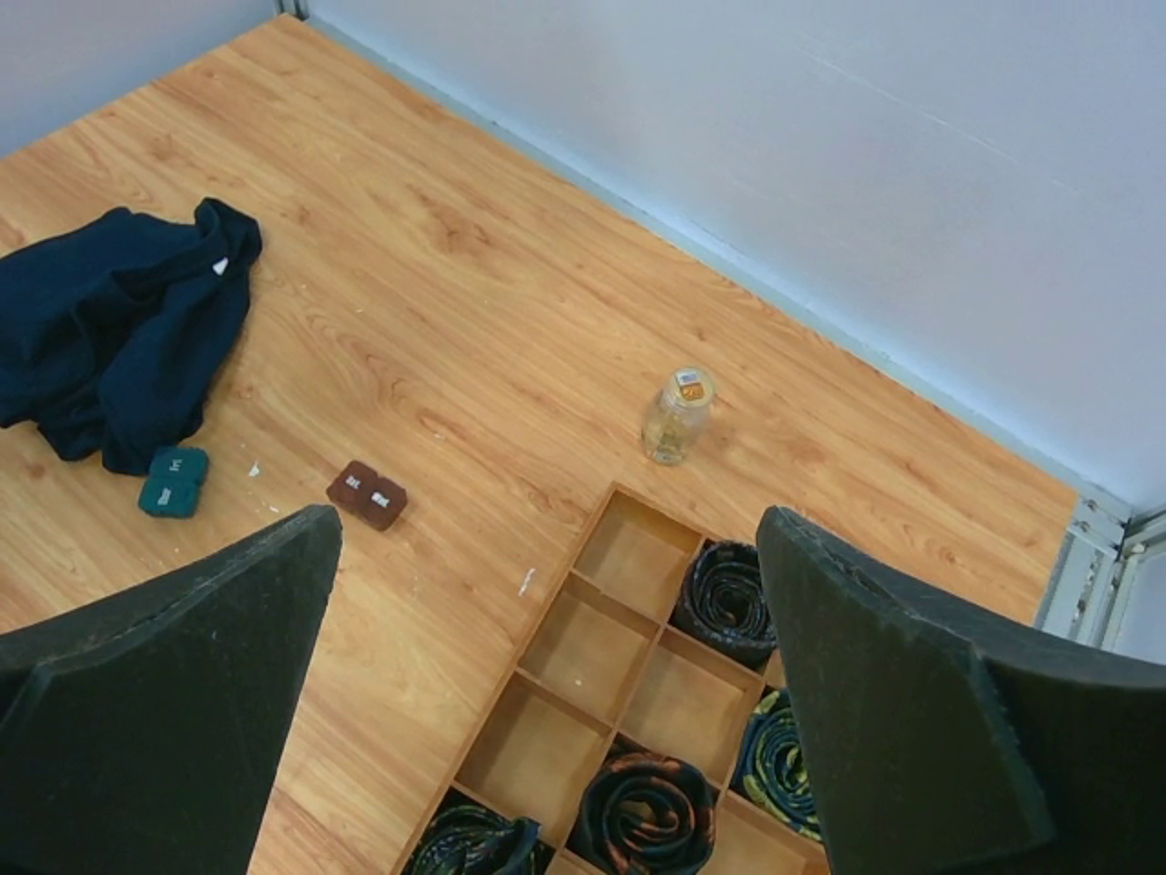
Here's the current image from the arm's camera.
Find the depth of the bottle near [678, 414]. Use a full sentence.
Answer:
From the viewpoint of this photo, the bottle near [678, 414] is 59.6 cm away.
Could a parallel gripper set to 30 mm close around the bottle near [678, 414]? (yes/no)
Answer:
no
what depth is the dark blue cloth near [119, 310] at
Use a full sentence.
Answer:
The dark blue cloth near [119, 310] sits 59.2 cm from the camera.
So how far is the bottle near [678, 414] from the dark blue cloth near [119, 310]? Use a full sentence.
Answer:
Between the bottle near [678, 414] and the dark blue cloth near [119, 310], the distance is 47.9 cm.
